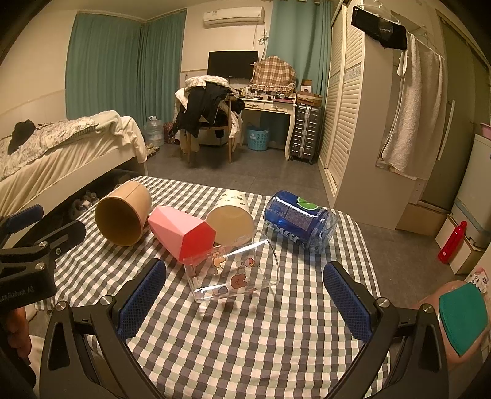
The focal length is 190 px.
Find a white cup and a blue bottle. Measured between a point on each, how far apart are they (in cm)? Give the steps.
White cup: at (232, 222), depth ≈ 26.7 cm
Blue bottle: at (309, 225), depth ≈ 26.1 cm
Offset across the image ≈ 11.0 cm
Depth offset = 26.7 - 26.1 = 0.6 cm
Straight-line distance = √(offset across the image² + depth offset²) = √(11.0² + 0.6²) = 11.0 cm
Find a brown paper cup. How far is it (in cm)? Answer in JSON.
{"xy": [121, 214], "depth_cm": 29.7}
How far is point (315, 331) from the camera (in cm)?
17.3
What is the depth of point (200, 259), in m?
0.192
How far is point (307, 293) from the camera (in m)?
0.222
